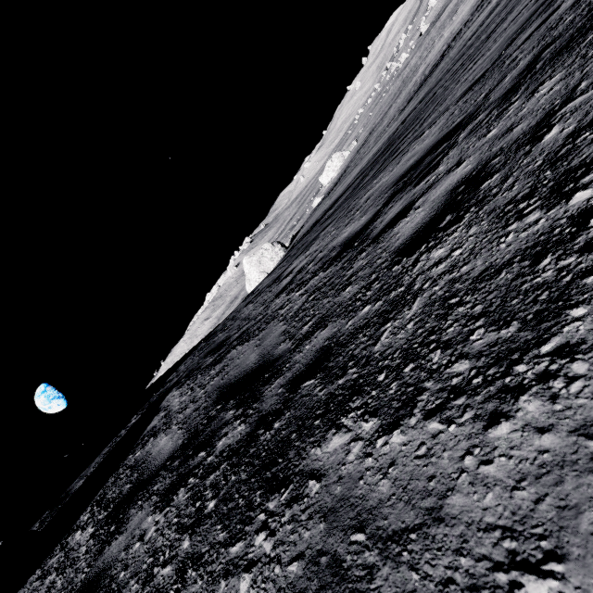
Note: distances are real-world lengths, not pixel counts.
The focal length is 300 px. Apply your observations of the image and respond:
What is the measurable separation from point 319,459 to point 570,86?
9.32 ft

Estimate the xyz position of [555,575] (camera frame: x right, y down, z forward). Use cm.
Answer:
(46, 49, 52)

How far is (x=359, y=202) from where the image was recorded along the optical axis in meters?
6.34

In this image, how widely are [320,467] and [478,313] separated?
2.97 feet

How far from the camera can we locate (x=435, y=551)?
688mm

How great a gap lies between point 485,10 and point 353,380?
2803 cm

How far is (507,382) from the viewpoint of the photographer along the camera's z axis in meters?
0.87

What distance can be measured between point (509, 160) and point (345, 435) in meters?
2.05

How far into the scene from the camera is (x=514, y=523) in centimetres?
62

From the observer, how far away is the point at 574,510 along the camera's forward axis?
565mm

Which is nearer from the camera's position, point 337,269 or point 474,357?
point 474,357

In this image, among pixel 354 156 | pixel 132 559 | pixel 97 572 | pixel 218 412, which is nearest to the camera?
pixel 132 559

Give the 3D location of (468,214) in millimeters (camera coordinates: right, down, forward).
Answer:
(1106, -527, 1907)

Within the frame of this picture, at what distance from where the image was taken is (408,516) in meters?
0.80

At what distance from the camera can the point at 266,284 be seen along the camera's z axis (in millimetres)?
10039

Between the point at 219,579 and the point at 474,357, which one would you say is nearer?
the point at 474,357

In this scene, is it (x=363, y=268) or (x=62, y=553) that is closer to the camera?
(x=363, y=268)

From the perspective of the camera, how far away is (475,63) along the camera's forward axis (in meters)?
7.37

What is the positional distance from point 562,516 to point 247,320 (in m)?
6.71

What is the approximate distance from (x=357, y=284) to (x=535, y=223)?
5.05ft

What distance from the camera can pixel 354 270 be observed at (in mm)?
3191

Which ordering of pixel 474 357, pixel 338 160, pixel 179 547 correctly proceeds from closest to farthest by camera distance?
pixel 474 357
pixel 179 547
pixel 338 160

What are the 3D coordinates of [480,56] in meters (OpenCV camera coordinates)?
(4.71, -6.16, 7.59)
